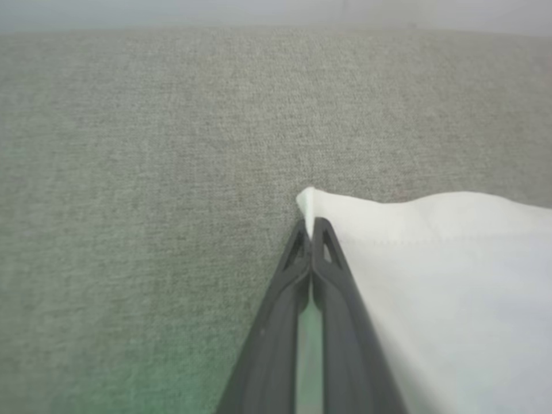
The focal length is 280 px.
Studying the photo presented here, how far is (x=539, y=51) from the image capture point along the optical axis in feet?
0.53

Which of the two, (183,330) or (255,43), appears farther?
(255,43)

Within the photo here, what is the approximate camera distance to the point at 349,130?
0.12m

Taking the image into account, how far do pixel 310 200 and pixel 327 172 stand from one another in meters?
0.01

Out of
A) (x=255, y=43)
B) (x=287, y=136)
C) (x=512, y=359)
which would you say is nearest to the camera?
(x=512, y=359)

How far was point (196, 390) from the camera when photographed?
0.253 ft

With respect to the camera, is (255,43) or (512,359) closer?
(512,359)

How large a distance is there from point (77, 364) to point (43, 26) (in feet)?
1.05

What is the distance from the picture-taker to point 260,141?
0.11 m

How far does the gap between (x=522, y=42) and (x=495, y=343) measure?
0.657ft

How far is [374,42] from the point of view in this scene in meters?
0.15

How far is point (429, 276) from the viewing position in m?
0.09

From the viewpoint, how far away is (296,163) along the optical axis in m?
0.11

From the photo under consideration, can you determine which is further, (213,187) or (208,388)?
(213,187)

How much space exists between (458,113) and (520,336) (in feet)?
0.33

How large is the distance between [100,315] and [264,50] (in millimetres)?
133

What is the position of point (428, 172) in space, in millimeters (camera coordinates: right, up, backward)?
(63, 15, -109)

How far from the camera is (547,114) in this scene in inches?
5.14

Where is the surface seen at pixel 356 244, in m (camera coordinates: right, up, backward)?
(0.027, -0.013, -0.093)

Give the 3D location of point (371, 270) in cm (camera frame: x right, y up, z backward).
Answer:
(3.2, -2.1, -8.9)

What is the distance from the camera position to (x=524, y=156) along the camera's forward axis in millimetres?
116

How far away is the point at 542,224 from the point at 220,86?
146 millimetres

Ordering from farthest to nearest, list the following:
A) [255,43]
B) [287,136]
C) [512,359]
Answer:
1. [255,43]
2. [287,136]
3. [512,359]
